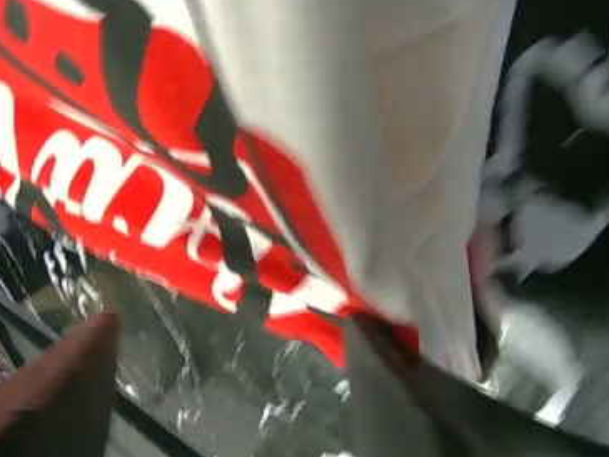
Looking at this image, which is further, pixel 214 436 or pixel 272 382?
pixel 214 436

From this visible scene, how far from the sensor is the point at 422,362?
11.1 centimetres

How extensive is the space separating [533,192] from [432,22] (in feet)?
0.13

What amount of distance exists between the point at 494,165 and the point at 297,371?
0.11 metres

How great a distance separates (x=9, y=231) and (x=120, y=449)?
180 millimetres

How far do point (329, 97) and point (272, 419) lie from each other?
0.17m

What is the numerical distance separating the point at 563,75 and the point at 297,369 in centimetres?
12.7

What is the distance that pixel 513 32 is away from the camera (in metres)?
0.10

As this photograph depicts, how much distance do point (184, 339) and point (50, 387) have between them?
0.508 feet

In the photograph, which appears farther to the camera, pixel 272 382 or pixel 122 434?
pixel 122 434

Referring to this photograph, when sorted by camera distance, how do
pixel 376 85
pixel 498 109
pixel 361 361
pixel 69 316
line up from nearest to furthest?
pixel 376 85 → pixel 498 109 → pixel 361 361 → pixel 69 316

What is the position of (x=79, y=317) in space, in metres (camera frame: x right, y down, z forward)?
(-0.116, 0.046, 0.325)

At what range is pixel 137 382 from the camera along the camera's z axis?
320mm

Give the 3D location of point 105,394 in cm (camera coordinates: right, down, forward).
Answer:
(-3.9, 3.3, 12.5)

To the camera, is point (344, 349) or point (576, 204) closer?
point (576, 204)

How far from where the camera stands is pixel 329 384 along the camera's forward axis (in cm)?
19.3

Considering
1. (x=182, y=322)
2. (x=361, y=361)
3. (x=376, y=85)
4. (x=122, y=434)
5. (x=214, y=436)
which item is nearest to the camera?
(x=376, y=85)

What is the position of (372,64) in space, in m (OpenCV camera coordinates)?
(0.009, -0.021, 0.085)

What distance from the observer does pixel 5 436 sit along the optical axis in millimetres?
76

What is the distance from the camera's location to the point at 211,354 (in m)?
0.24

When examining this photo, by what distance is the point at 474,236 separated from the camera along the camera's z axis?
0.412ft

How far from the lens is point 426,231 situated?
0.348 feet

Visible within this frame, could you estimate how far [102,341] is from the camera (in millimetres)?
124
